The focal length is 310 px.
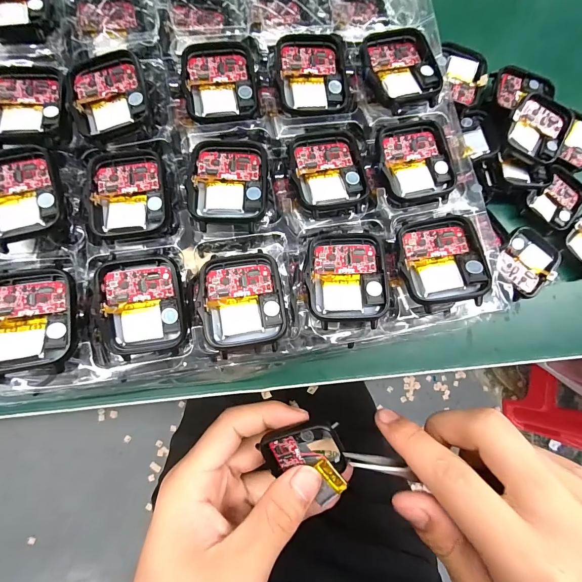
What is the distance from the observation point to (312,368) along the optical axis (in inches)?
7.92

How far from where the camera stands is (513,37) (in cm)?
25.2

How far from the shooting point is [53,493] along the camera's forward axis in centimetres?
81.9

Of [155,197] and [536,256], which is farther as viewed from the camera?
[536,256]

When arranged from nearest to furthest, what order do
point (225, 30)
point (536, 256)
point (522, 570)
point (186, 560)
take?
point (522, 570)
point (186, 560)
point (225, 30)
point (536, 256)

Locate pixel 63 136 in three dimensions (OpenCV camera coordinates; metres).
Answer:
(-0.113, -0.077, 0.154)

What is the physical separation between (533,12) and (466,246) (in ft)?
0.841

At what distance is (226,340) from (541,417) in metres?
1.048

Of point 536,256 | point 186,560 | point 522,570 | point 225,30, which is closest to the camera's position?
point 522,570

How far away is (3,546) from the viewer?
2.523 feet

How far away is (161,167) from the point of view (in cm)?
15.4

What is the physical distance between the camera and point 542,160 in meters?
0.204

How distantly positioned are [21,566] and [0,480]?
0.728 feet

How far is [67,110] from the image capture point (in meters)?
0.153

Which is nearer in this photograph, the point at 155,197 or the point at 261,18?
the point at 155,197

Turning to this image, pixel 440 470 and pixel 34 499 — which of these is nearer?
pixel 440 470

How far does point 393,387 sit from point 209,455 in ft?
2.772

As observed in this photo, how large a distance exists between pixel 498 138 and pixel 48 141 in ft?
0.864

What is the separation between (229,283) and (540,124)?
231mm

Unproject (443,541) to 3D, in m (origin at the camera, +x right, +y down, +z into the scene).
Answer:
(0.070, 0.115, 0.142)

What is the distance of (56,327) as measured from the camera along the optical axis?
0.446 feet

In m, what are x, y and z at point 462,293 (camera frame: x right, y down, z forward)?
(0.082, 0.001, 0.148)

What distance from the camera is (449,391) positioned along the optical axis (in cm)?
91.9
